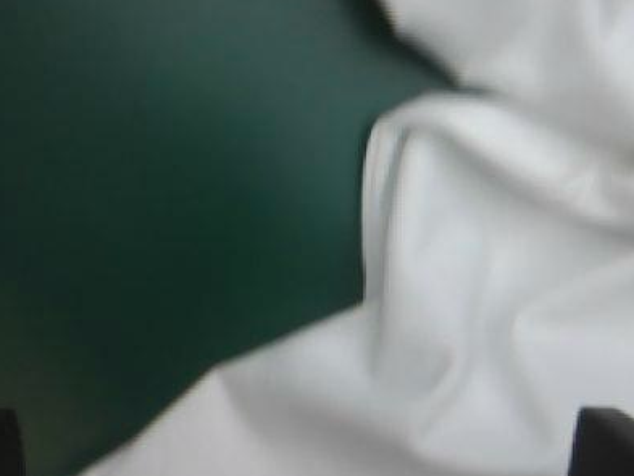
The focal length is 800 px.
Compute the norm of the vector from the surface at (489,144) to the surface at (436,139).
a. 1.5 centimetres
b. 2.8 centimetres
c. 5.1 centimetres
a
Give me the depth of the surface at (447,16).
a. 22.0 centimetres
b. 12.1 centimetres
a
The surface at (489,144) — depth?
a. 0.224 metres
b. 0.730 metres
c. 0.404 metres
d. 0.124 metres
a
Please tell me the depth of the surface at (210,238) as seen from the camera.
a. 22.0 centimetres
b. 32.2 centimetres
a
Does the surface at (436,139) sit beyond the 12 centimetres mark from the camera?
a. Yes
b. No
a
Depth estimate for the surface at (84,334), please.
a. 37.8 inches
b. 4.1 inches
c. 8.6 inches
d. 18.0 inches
c
